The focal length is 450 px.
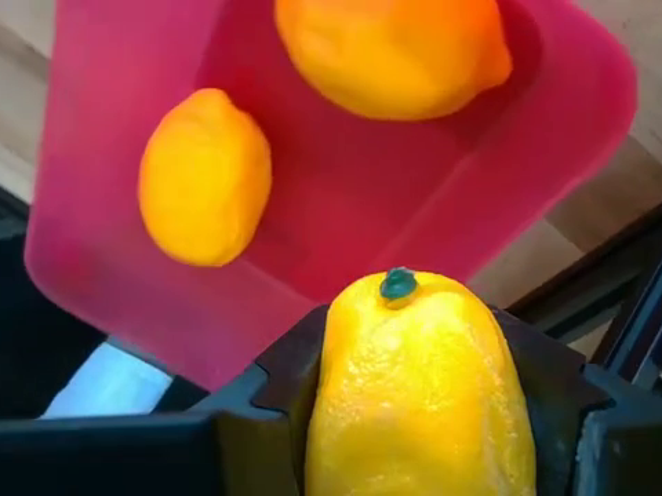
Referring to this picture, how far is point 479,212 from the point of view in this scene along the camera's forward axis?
18.0cm

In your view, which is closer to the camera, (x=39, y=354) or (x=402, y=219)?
(x=402, y=219)

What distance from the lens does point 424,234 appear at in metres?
0.194

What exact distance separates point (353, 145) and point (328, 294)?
83 mm

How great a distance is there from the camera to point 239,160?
0.166 m

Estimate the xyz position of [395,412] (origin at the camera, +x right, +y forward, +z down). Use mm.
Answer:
(10, 66, 25)

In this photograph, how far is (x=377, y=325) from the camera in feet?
0.252

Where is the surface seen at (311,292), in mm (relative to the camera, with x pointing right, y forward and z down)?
(-10, 234, 23)

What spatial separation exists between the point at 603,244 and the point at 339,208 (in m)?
0.112

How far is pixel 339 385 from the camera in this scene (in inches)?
2.81

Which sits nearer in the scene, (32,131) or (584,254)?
(584,254)

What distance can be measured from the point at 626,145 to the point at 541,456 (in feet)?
0.422

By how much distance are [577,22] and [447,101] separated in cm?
5.5

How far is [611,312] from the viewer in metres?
0.172

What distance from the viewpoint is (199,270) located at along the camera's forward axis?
25.2cm

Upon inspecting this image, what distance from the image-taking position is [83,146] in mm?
227

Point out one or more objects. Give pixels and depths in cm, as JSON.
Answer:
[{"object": "yellow lemon", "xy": [417, 412], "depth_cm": 6.6}, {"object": "red basket", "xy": [337, 179], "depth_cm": 19.2}]

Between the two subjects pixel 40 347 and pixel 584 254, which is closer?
pixel 584 254
